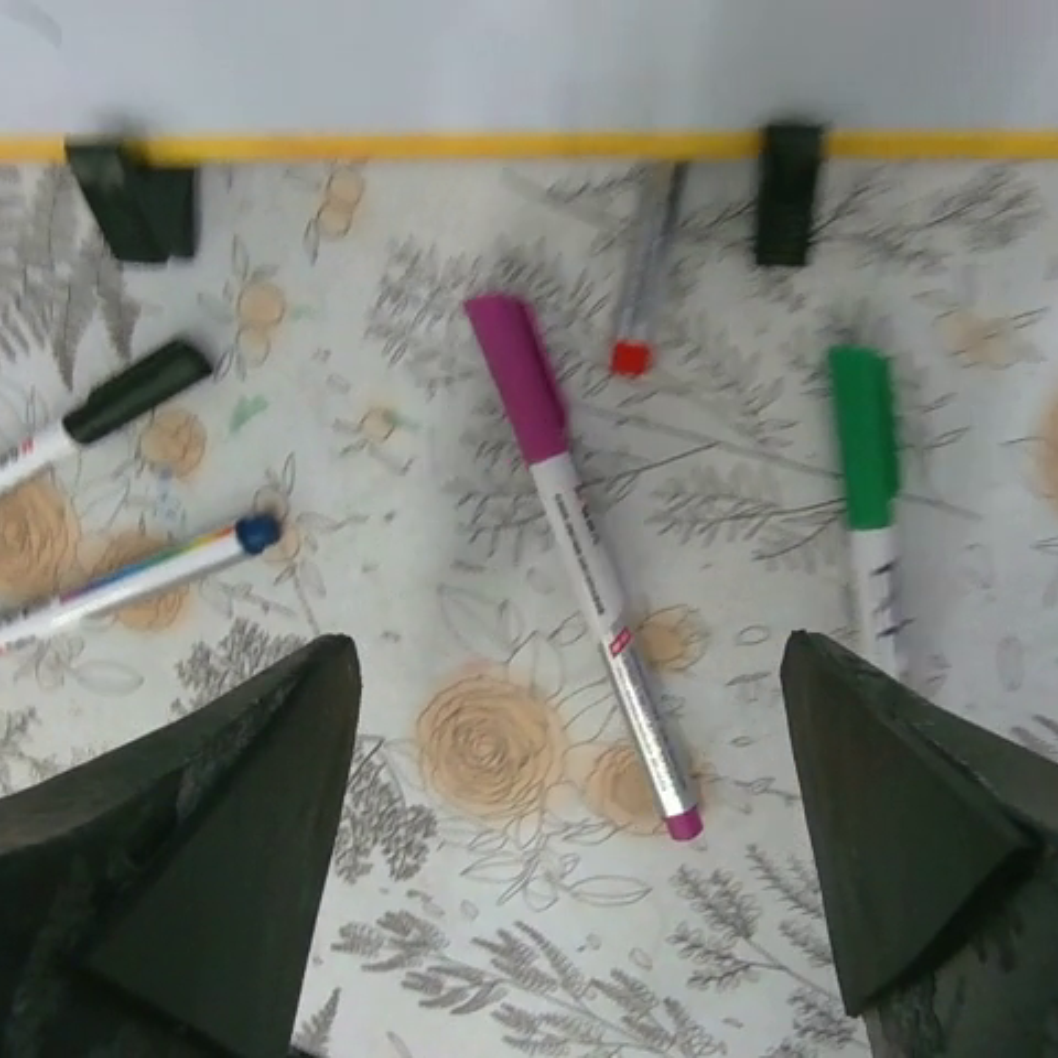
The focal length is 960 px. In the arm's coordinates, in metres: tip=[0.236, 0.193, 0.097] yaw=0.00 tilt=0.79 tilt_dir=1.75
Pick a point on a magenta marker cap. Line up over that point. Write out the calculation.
Magenta marker cap: pixel (503, 318)
Where the gripper would land: (635, 578)
Offset right in the image ~ -0.030 m
Offset up in the image ~ 0.063 m
Image right, in the arm's axes = (cos(yaw), sin(yaw)) = (cos(0.00), sin(0.00)) = (1.000, 0.000)
Image up, in the arm's axes = (-sin(yaw), cos(yaw)) = (0.000, 1.000)
Move = offset right * image right + offset up * image up = -0.030 * (1.000, 0.000) + 0.063 * (0.000, 1.000) = (-0.030, 0.063) m
Target = tip + move = (0.236, 0.193) + (-0.030, 0.063) = (0.206, 0.256) m
Distance to move = sqrt((-0.030)**2 + 0.063**2) = 0.070 m
Lined up before the move (within 0.02 m)? 0.070 >= 0.02, so no
